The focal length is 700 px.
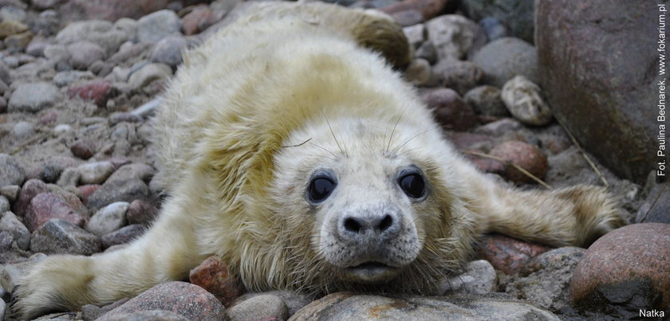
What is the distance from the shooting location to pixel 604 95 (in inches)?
159

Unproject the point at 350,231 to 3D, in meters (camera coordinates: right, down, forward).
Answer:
(0.06, 0.27, 2.63)

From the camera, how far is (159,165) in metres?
4.30

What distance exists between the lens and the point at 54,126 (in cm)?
488

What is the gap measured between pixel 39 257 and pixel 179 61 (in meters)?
2.53

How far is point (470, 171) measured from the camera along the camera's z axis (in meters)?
3.82

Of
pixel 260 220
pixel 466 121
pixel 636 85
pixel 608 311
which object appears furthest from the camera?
pixel 466 121

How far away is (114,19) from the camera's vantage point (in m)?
6.75

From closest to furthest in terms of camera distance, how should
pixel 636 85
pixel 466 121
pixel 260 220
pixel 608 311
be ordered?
pixel 608 311, pixel 260 220, pixel 636 85, pixel 466 121

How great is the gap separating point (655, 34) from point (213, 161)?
249 cm

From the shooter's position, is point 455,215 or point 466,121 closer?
point 455,215

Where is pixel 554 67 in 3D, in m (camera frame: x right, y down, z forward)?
(1.43, -0.61, 4.58)

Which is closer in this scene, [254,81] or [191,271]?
[191,271]

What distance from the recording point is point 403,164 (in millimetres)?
3004

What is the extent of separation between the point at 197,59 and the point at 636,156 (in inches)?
111

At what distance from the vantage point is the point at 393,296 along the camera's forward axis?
2787 mm

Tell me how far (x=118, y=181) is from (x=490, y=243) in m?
2.19

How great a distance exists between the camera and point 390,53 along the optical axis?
5.48 meters

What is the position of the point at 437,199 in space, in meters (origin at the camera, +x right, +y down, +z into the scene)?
(0.46, 0.18, 3.16)

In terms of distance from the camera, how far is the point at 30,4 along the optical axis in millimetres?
6957

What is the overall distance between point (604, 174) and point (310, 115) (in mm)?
1950

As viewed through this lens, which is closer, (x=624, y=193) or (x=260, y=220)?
(x=260, y=220)

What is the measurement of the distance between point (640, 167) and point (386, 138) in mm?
1619
